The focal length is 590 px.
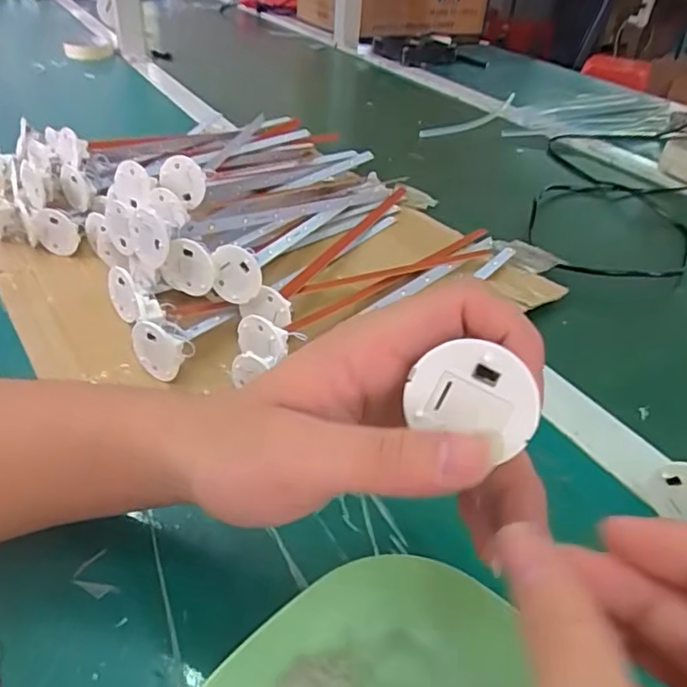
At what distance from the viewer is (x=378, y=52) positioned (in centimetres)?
123.8

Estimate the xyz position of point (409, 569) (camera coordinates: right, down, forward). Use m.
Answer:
(0.027, 0.094, 0.246)

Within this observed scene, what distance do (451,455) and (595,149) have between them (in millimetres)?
809

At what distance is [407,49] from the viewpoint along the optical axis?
1167 millimetres

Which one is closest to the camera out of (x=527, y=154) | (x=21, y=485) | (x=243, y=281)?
(x=21, y=485)

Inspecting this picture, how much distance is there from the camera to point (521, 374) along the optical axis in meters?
0.167

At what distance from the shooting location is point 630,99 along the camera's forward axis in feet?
3.356

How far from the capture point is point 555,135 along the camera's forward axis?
2.804 ft

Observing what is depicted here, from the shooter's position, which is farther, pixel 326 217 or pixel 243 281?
pixel 326 217

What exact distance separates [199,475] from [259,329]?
0.182 metres

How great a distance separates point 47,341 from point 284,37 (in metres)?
1.274

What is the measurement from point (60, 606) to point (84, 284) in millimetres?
259

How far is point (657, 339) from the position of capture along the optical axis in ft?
1.557

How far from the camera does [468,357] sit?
0.170m

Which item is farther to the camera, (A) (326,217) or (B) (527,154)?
(B) (527,154)

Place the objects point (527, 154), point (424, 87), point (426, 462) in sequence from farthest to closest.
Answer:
1. point (424, 87)
2. point (527, 154)
3. point (426, 462)

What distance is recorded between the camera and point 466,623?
24.0 cm

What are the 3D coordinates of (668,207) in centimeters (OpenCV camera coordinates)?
(38.2, -16.0, 69.2)

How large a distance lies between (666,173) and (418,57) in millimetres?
604

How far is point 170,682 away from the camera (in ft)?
0.769

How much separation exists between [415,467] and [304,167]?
1.718 feet

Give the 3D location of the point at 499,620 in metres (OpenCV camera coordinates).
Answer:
(0.063, 0.111, 0.237)

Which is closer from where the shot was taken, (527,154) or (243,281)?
(243,281)
